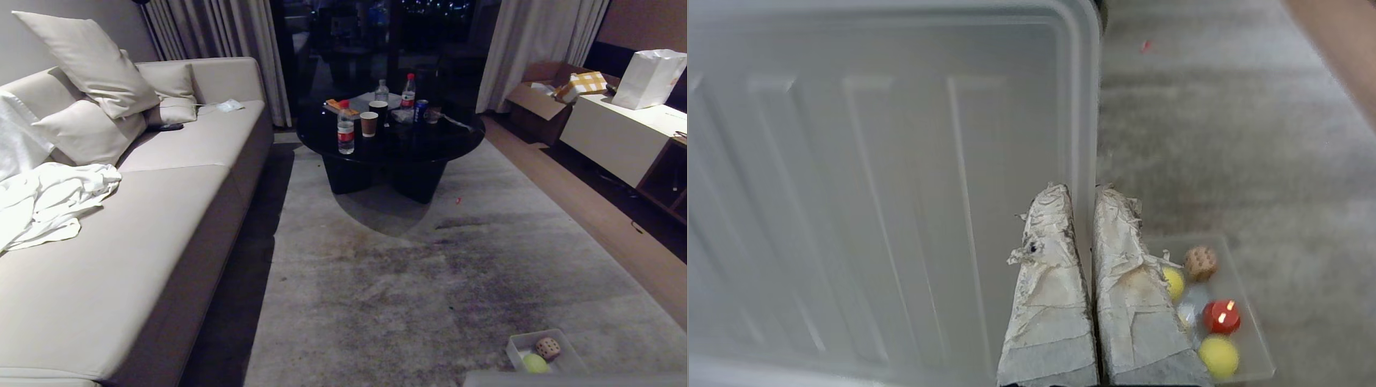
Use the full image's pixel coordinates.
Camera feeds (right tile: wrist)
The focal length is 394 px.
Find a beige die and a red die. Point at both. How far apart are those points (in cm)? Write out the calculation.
Beige die: at (1200, 262), depth ≈ 74.2 cm
Red die: at (1221, 315), depth ≈ 68.6 cm
Difference across the image ≈ 9.0 cm
Depth difference = 74.2 - 68.6 = 5.6 cm
Distance = √(difference across the image² + depth difference²) = √(9.0² + 5.6²) = 10.6 cm
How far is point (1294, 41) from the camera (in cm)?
123.3
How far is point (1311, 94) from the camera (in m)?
1.085
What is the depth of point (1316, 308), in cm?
74.8
